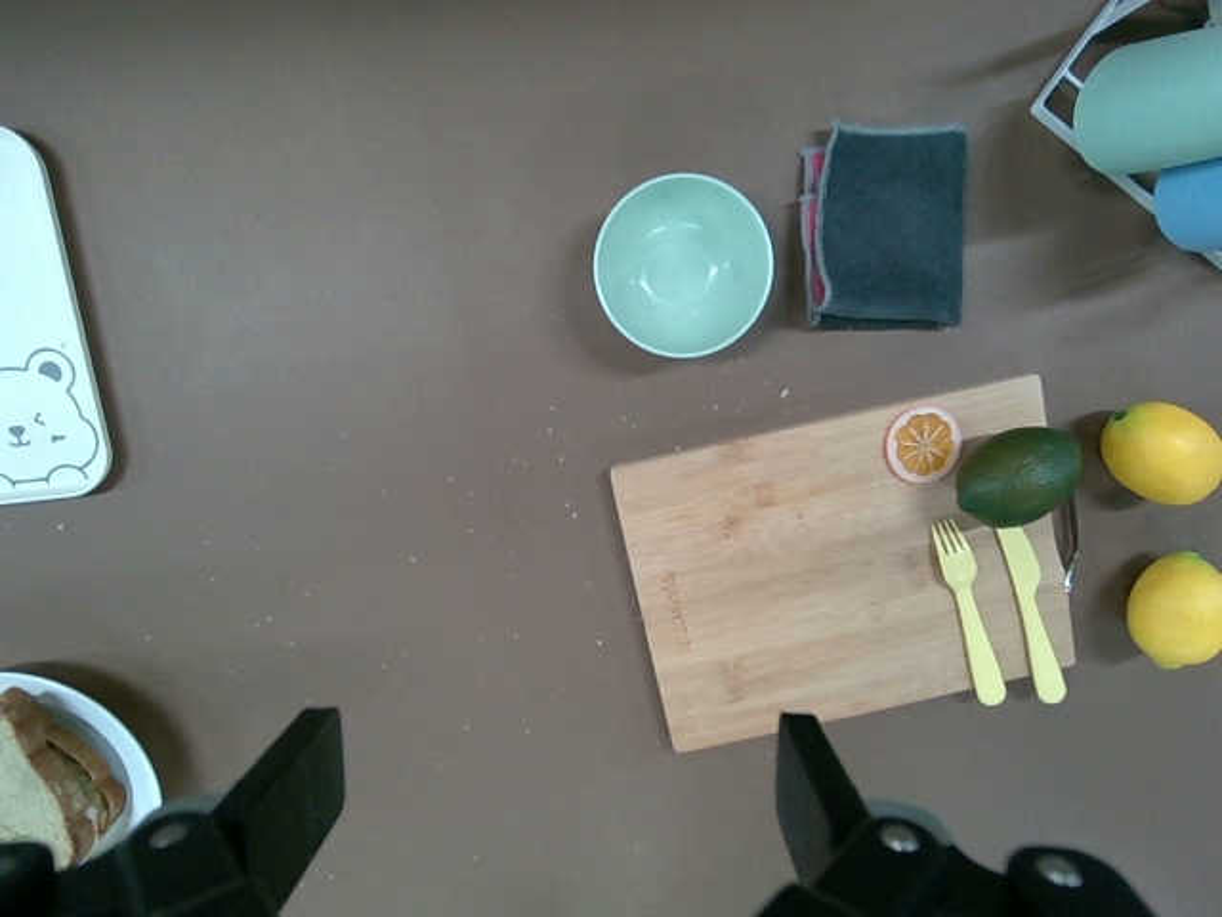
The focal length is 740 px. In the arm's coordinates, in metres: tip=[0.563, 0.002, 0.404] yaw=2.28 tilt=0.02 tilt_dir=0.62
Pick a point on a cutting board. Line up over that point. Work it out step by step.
Cutting board: pixel (839, 558)
Spot straight below the gripper: (597, 468)
Error right in the image ≈ 0.185 m
Error up in the image ≈ -0.070 m
Image right, in the arm's axes = (cos(yaw), sin(yaw)) = (cos(2.28), sin(2.28)) = (-0.651, 0.759)
Image up, in the arm's axes = (-sin(yaw), cos(yaw)) = (-0.759, -0.651)
Move = error right * image right + error up * image up = 0.185 * (-0.651, 0.759) + (-0.070) * (-0.759, -0.651) = (-0.067, 0.186) m
Target = tip + move = (0.563, 0.002) + (-0.067, 0.186) = (0.496, 0.188) m
Length of the move = sqrt((-0.067)^2 + 0.186^2) = 0.198 m
Lined up before the move (within 0.02 m)? 0.198 >= 0.02, so no
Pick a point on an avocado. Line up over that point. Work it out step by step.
Avocado: pixel (1016, 476)
Spot straight below the gripper: (597, 468)
Error right in the image ≈ 0.285 m
Error up in the image ≈ 0.002 m
Image right, in the arm's axes = (cos(yaw), sin(yaw)) = (cos(2.28), sin(2.28)) = (-0.651, 0.759)
Image up, in the arm's axes = (-sin(yaw), cos(yaw)) = (-0.759, -0.651)
Move = error right * image right + error up * image up = 0.285 * (-0.651, 0.759) + 0.002 * (-0.759, -0.651) = (-0.187, 0.215) m
Target = tip + move = (0.563, 0.002) + (-0.187, 0.215) = (0.376, 0.217) m
Length of the move = sqrt((-0.187)^2 + 0.215^2) = 0.285 m
Lined up before the move (within 0.02 m)? 0.285 >= 0.02, so no
